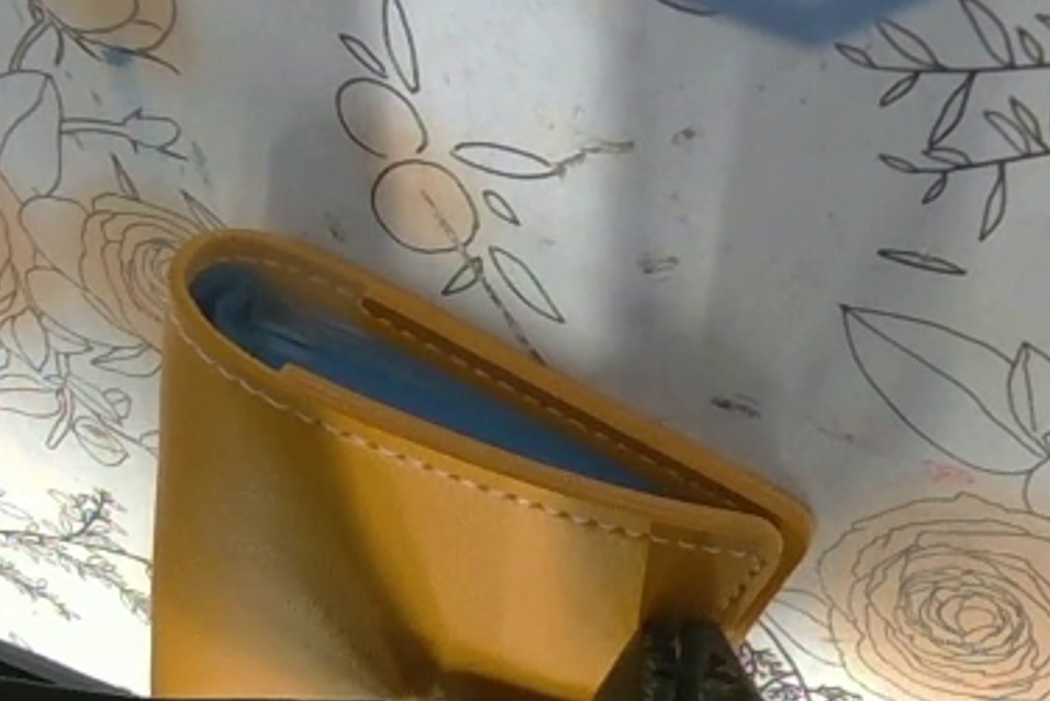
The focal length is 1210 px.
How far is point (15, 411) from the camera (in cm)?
18.1
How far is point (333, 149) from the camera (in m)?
0.126
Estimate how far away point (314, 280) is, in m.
0.135
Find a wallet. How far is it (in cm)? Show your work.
Position in the image: (434, 523)
Endpoints: (160, 455), (789, 569)
Span in the image = √((789 − 160)² + (569 − 455)²) = 639 px
Physical span ≈ 7.8 cm
Depth = focal length × physical span ÷ span in the image = 1210 × 7.8 ÷ 639 = 14.8 cm
